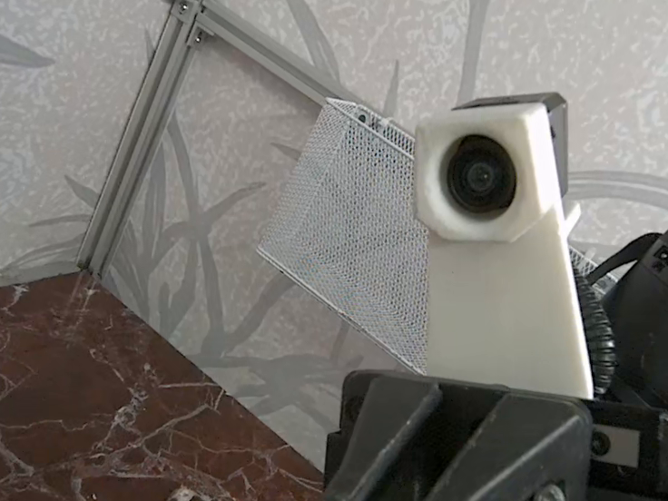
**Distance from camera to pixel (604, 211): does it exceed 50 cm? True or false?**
True

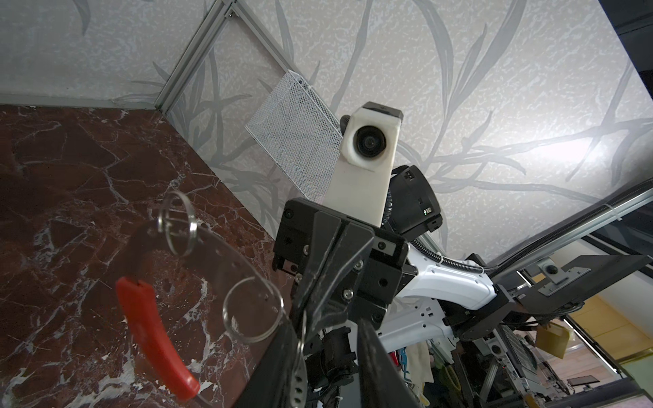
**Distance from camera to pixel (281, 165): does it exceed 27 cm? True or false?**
True

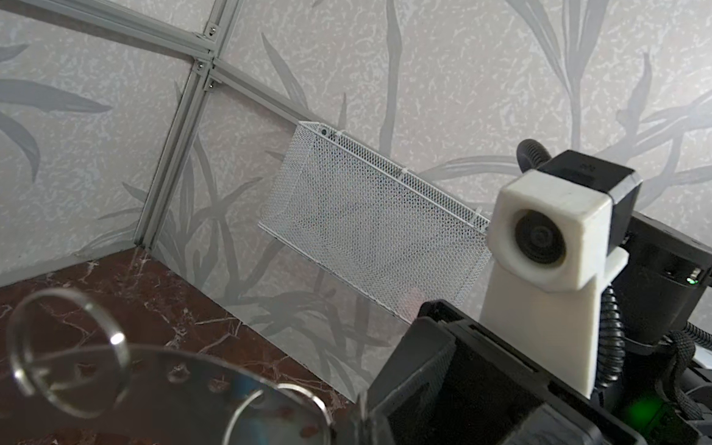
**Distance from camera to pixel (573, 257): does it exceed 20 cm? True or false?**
False

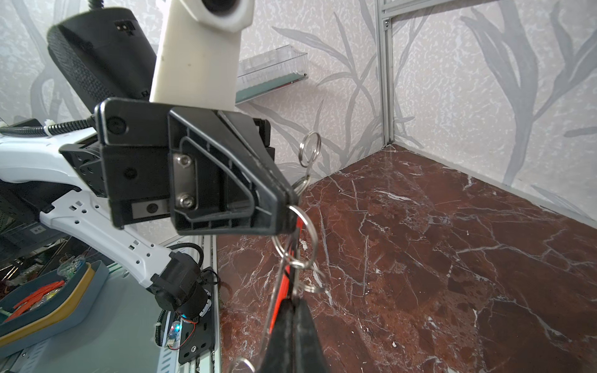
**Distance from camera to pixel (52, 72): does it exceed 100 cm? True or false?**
False

